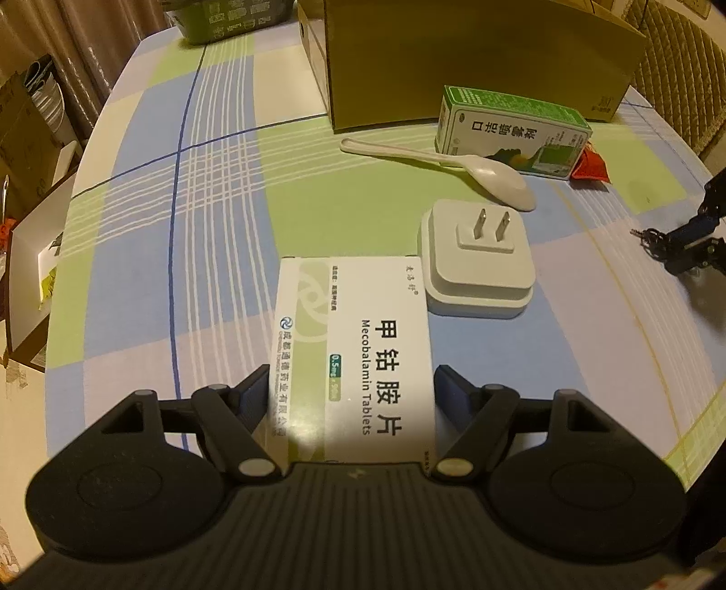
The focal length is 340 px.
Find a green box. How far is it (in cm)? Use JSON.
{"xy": [507, 132], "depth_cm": 20.1}
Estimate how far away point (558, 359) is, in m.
0.166
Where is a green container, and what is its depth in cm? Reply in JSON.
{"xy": [218, 17], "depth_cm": 32.0}
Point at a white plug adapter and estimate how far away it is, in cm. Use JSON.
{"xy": [478, 258], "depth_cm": 16.7}
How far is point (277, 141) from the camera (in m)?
0.249
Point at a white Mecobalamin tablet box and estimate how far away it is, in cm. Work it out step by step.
Position in the image: (358, 358)
Endpoints: (274, 365), (431, 362)
Span in pixels = sqrt((431 - 274)^2 + (365 - 362)^2) = 157 px
True span: about 6.7 cm
Depth = focal length * true span / span in pixels = 340 * 6.7 / 157 = 14.5 cm
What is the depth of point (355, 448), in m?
0.123
